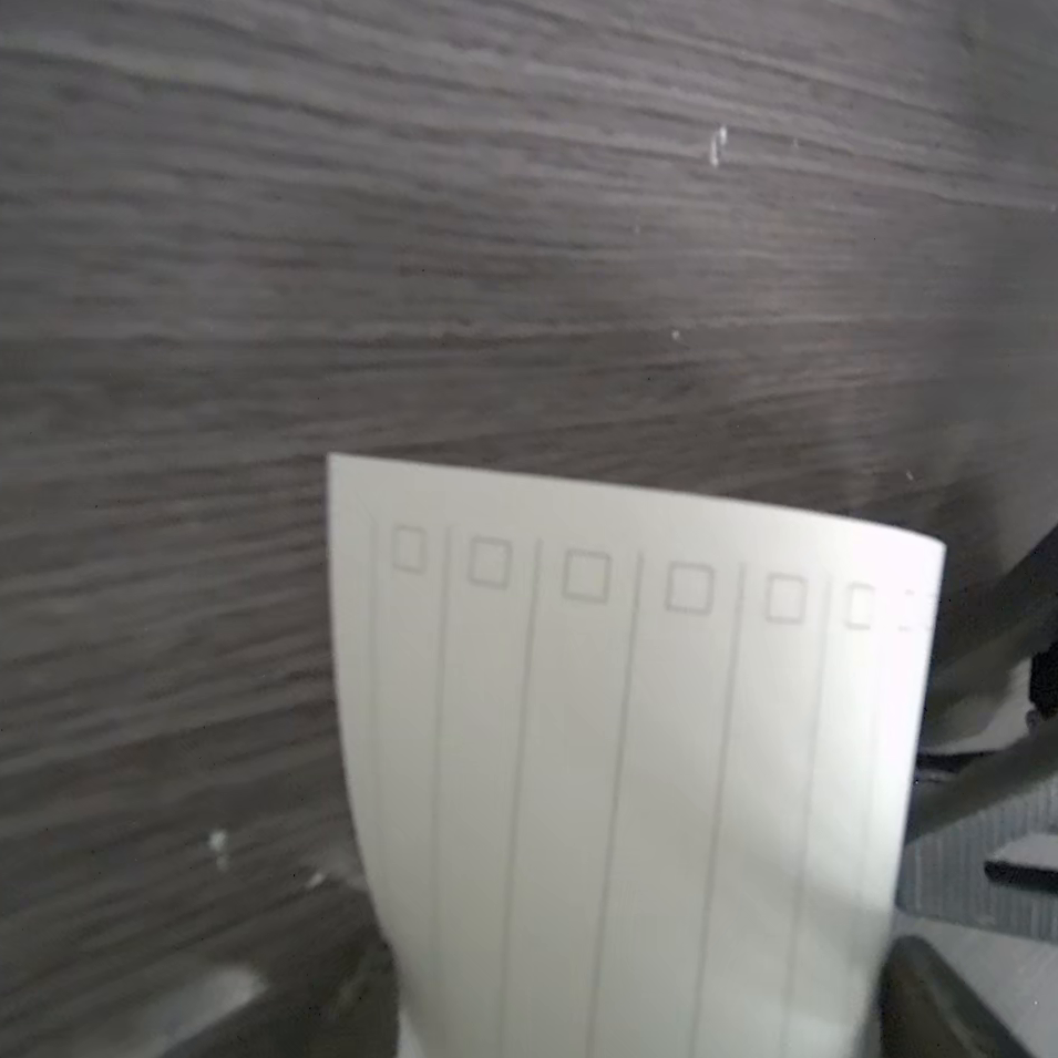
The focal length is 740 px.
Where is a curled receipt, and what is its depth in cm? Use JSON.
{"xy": [630, 674], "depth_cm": 8.2}
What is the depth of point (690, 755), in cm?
8.3
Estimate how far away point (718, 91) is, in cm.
11.1
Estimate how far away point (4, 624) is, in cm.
6.9
